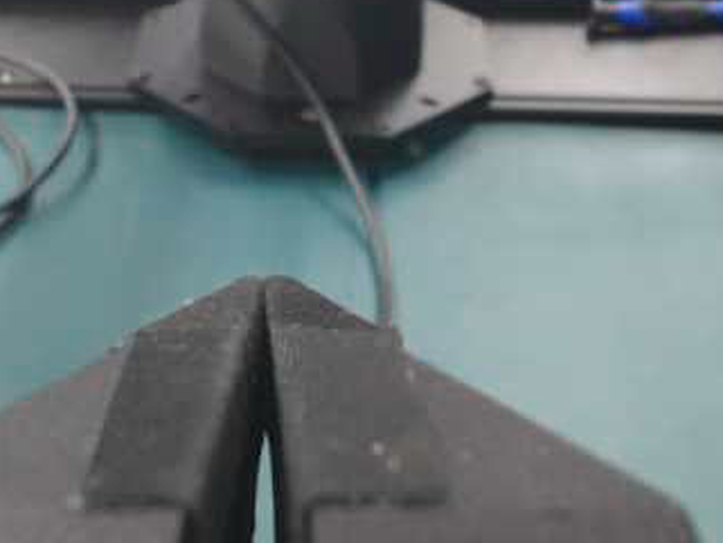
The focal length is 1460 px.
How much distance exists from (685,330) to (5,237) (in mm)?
312

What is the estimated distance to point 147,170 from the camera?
2.459 ft

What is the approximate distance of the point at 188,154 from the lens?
0.77 m

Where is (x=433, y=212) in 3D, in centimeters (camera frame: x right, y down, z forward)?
(3.4, -2.8, 70.3)

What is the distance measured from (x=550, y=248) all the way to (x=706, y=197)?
10.1 centimetres

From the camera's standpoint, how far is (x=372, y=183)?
72.0 centimetres

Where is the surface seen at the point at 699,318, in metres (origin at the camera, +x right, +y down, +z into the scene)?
(0.148, 0.021, 0.653)

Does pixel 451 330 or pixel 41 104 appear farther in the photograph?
pixel 41 104

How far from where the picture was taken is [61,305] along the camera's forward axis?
63.9 centimetres

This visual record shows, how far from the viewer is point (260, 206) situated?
2.396 ft

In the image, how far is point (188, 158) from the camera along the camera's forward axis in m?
0.76

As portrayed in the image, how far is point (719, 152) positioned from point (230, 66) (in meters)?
0.26

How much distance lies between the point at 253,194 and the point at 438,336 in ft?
0.52

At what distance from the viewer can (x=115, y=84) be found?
2.635 feet

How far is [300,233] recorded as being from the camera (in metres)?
0.71

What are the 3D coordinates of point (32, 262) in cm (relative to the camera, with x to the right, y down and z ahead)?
(-15.1, -0.4, 66.4)

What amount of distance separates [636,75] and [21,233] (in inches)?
13.77

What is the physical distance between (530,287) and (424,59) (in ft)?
0.57

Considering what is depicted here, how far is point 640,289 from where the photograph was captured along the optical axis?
2.193 feet
